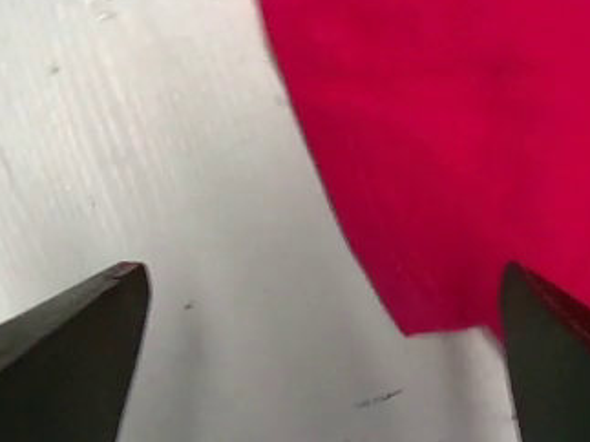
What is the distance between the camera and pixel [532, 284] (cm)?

12.9

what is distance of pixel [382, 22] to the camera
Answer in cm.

19.4

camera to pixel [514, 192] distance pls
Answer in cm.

18.4

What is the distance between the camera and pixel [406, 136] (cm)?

19.6

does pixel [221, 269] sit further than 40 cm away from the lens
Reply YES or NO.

NO

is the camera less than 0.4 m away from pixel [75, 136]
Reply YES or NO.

YES

